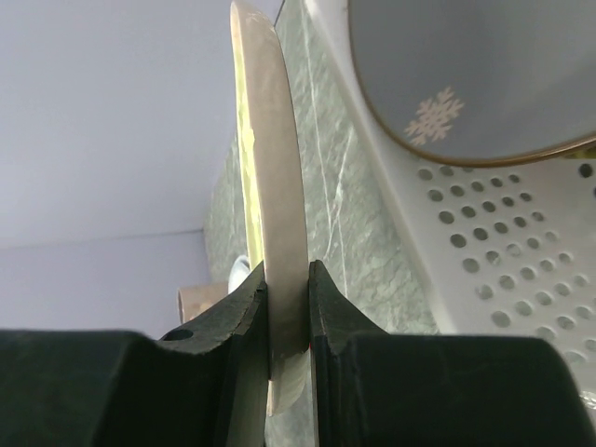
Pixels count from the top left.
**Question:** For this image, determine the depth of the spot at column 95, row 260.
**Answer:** 0.969 metres

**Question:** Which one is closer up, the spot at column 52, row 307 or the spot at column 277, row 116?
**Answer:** the spot at column 277, row 116

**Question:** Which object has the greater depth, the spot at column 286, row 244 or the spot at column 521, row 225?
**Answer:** the spot at column 521, row 225

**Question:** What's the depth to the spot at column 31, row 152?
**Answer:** 0.624 metres

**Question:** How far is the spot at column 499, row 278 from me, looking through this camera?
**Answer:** 0.151 metres

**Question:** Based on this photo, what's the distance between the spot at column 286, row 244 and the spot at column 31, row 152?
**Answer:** 0.705 metres

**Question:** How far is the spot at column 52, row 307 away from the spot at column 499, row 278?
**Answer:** 1.036 metres

